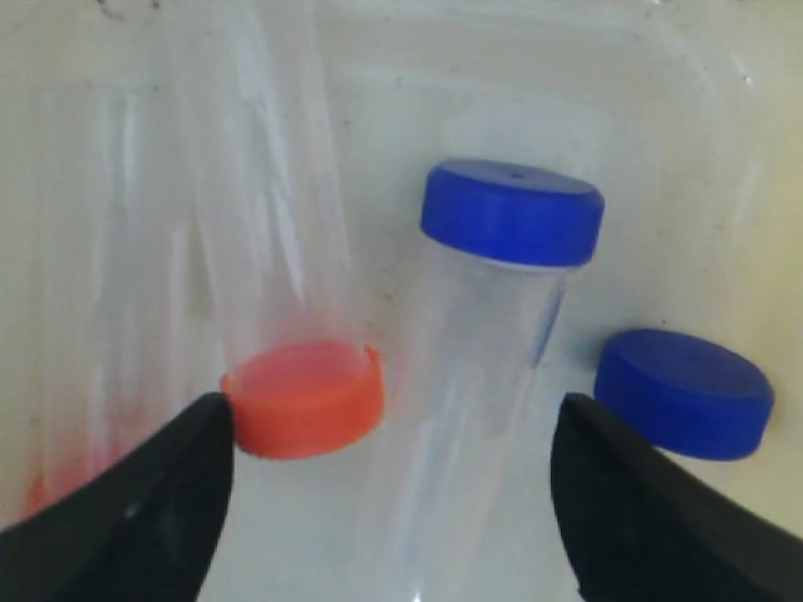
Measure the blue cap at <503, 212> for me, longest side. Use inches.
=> 1.4 inches
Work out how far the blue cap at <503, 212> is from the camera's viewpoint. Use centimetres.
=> 11.8 centimetres
